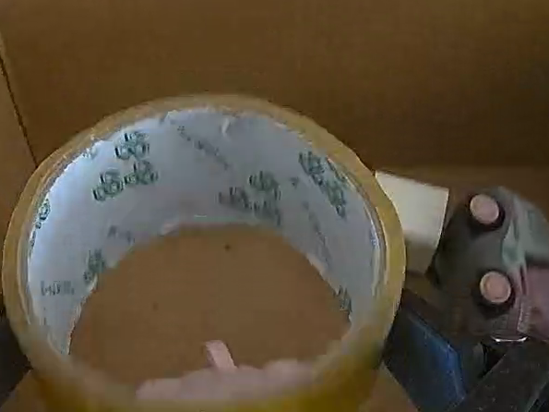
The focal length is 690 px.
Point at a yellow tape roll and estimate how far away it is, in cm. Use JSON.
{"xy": [216, 158], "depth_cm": 14.7}
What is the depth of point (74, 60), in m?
0.232
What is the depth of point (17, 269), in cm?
11.6
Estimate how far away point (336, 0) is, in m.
0.209
